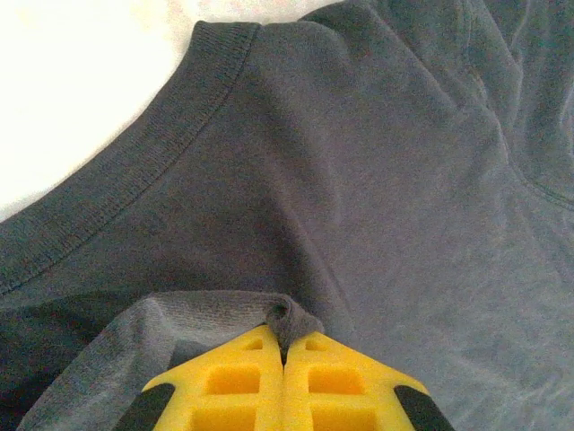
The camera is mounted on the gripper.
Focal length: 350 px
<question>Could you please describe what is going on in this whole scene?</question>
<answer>A dark grey garment that looks like a T-shirt is spread out on a pale surface, with its ribbed neckline on the left side of the view. At the bottom, a yellow gripper is pinching a fold of the fabric between its two fingers.</answer>
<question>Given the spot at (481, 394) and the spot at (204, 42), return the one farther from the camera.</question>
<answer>the spot at (481, 394)</answer>
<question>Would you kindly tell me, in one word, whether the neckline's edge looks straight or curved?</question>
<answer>Curved</answer>
